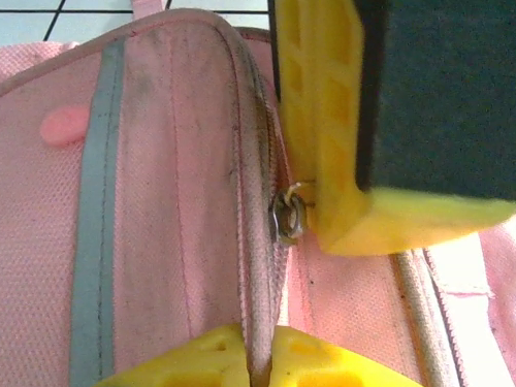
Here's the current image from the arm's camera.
**Question:** is the robot hand on the right or left of the grey strap at (x=92, y=324) in this shot?
**Answer:** Right

**Question:** left or right: which way does the grey strap at (x=92, y=324) go to reach the zip slider at (x=289, y=224)?
**Answer:** Right

**Question:** down or up in the image to keep the gripper away from the zip slider at (x=289, y=224)?
**Answer:** Down

**Question:** In the image, should the zip slider at (x=289, y=224) move up or down to reach the grey strap at (x=92, y=324)?
**Answer:** Down

